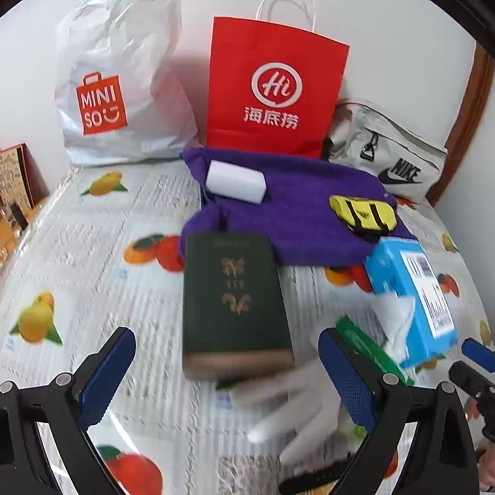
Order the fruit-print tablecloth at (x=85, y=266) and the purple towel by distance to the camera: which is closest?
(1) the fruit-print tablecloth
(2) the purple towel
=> 1
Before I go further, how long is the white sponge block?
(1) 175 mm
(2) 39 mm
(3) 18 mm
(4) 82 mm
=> 4
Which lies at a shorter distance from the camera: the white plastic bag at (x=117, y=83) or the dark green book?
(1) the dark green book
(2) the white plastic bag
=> 1
